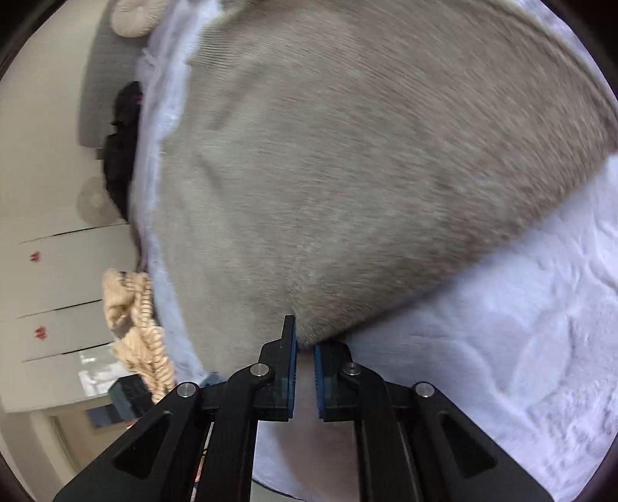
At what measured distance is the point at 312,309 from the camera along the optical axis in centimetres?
11.3

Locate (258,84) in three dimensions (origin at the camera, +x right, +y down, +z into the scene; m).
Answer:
(-0.029, -0.113, 0.116)

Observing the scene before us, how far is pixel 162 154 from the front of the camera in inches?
10.46

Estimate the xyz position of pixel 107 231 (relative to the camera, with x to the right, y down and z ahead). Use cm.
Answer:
(-186.0, -30.6, 166.5)

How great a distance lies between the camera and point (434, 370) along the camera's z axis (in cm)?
7.3

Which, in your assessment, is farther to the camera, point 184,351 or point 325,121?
point 184,351

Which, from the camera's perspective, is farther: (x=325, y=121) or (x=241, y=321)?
(x=241, y=321)

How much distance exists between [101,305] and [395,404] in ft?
7.234

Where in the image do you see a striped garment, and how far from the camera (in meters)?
(135,328), 0.604 meters

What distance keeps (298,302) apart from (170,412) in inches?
3.20

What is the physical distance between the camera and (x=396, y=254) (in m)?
0.077

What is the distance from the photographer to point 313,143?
0.315 ft

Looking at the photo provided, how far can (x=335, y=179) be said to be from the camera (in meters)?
0.092

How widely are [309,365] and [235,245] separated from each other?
9.2cm

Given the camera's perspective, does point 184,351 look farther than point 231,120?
Yes

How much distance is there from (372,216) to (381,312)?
38 millimetres

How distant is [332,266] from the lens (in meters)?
0.100

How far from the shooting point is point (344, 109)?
0.080 metres
